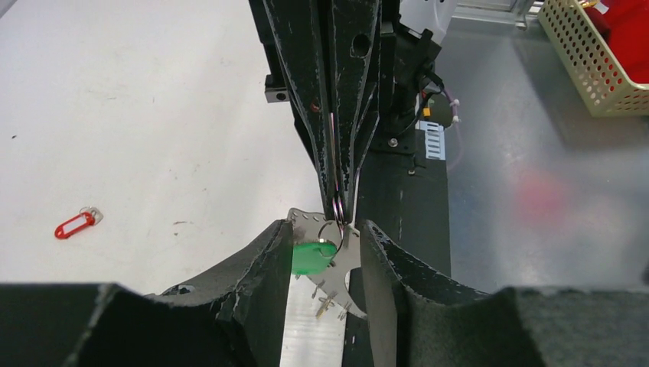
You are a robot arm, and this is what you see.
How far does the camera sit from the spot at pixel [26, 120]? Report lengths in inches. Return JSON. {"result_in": 20.2}
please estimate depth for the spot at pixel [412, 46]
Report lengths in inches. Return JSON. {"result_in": 16.8}
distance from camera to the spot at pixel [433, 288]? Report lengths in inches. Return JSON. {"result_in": 2.9}
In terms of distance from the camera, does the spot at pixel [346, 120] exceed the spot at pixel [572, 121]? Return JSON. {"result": false}
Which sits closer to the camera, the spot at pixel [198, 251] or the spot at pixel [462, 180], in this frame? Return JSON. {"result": "spot at pixel [198, 251]"}
